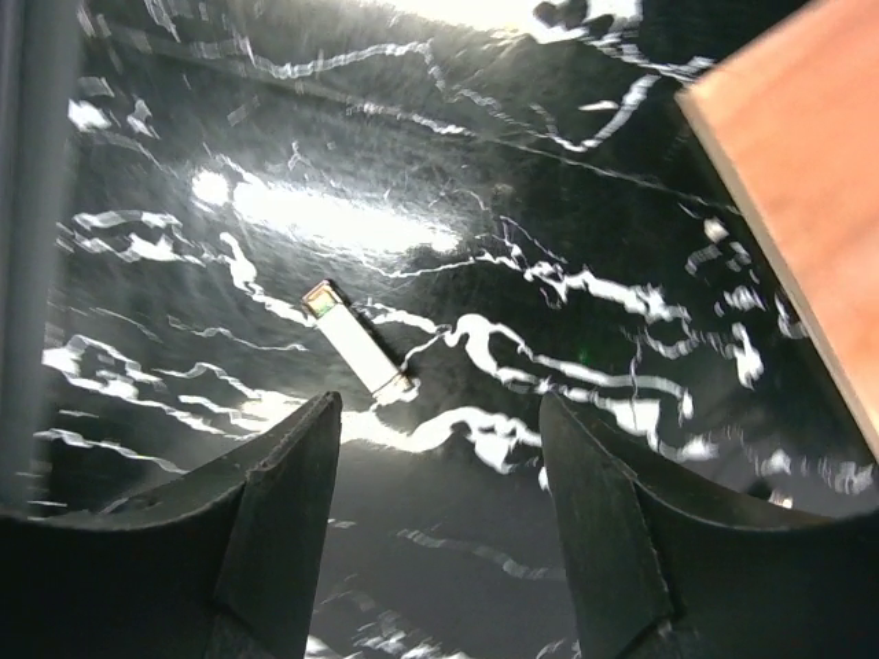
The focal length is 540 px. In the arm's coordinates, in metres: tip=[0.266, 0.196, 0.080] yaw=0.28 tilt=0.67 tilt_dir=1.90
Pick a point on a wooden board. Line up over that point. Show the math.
Wooden board: at (783, 117)
Going straight down, the gripper lands at: (448, 344)
Gap right in the image ≈ 0.118 m
Gap up in the image ≈ 0.085 m
Image right, in the arm's axes = (cos(yaw), sin(yaw)) = (cos(0.28), sin(0.28)) = (0.961, 0.276)
Image up, in the arm's axes = (-sin(yaw), cos(yaw)) = (-0.276, 0.961)
Move = gap right × image right + gap up × image up = 0.118 × (0.961, 0.276) + 0.085 × (-0.276, 0.961) = (0.090, 0.114) m
Target = tip + move = (0.266, 0.196) + (0.090, 0.114) = (0.356, 0.310) m
Length of the move = √(0.090² + 0.114²) = 0.145 m
Lined up to begin with (within 0.02 m)? 0.145 ≥ 0.02, so no
